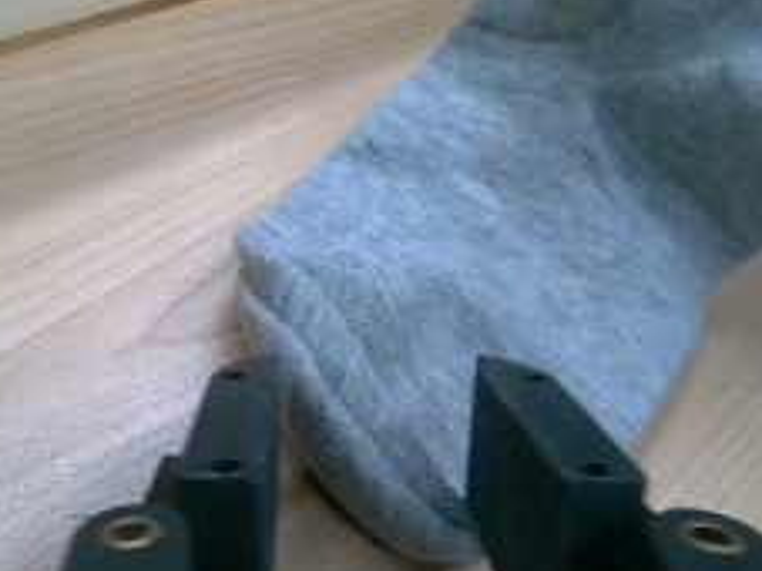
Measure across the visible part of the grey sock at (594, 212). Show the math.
Physical size ≈ 8.2 cm
Edge pixels: (435, 57), (702, 317)
Size in the image = √((702 − 435)² + (317 − 57)²) = 373 px
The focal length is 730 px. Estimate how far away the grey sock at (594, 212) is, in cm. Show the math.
Depth = focal length × physical size / size in the image = 730 × 8.2 / 373 = 16.0 cm
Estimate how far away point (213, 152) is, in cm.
15.4
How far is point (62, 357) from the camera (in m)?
0.121
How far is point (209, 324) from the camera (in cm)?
13.0
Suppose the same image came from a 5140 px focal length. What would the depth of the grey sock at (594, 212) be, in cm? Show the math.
Depth = focal length × physical size / size in the image = 5140 × 8.2 / 373 = 113.0 cm
